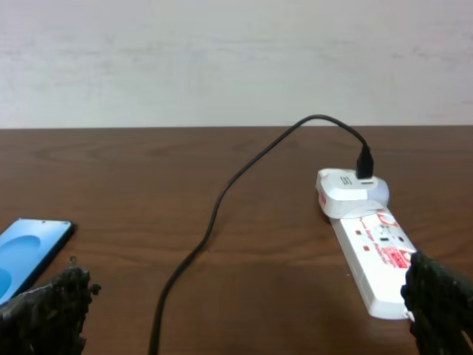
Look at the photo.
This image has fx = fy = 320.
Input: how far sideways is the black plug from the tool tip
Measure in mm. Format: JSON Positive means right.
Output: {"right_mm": 132}
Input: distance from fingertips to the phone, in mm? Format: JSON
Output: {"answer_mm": 309}
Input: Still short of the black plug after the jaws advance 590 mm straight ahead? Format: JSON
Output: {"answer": false}
